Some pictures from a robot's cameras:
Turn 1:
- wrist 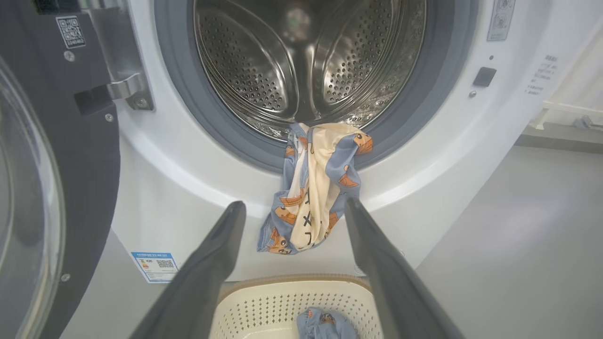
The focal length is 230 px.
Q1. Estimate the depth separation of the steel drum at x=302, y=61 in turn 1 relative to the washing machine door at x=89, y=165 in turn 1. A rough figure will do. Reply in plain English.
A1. Around 354 millimeters deeper.

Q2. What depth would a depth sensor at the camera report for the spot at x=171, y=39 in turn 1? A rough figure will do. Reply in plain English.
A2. Looks like 221 millimeters.

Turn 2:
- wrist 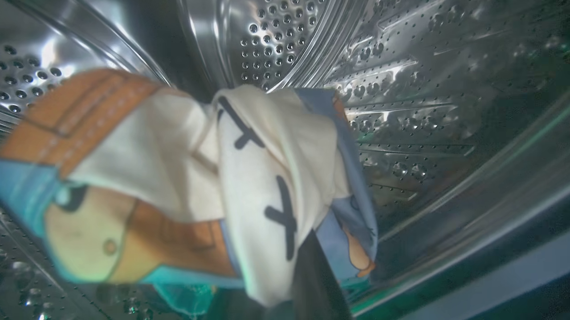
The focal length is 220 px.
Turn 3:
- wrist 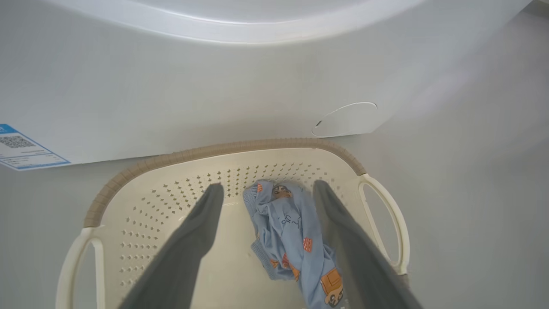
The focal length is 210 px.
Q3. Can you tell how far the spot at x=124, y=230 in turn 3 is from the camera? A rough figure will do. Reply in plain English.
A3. Its depth is about 220 millimeters.

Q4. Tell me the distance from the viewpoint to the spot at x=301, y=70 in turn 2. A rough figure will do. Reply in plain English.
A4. The spot at x=301, y=70 in turn 2 sits about 271 millimeters away.

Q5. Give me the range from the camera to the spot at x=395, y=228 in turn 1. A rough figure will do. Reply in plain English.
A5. Maybe 408 millimeters.

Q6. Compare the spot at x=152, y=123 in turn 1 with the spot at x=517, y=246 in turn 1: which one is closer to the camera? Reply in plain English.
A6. The spot at x=152, y=123 in turn 1 is nearer.

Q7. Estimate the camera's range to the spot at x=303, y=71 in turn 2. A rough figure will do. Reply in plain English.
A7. That's 272 millimeters.

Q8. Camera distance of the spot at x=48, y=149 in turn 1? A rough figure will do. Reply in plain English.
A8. It's 162 millimeters away.

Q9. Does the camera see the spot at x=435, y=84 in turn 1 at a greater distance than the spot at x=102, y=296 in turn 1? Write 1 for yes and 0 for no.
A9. 0

